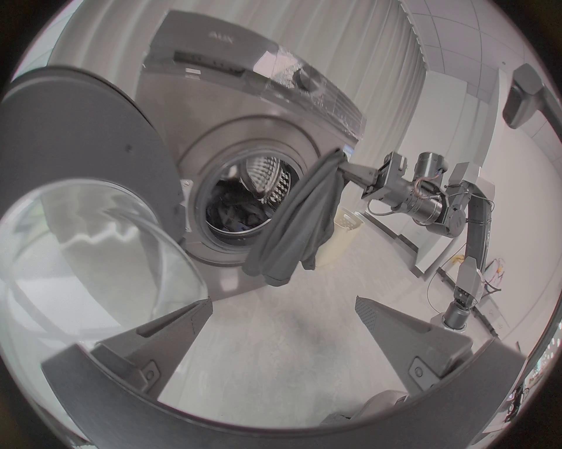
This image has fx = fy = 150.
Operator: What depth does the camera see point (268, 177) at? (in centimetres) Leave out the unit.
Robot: 71.8
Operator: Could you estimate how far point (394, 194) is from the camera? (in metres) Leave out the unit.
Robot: 0.210
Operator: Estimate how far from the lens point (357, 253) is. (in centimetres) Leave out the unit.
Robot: 131.2
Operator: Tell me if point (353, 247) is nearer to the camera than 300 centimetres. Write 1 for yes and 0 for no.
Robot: 1
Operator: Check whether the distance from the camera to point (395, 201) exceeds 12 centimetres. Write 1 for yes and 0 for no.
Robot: 1
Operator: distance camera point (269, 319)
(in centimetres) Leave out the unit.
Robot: 59.7
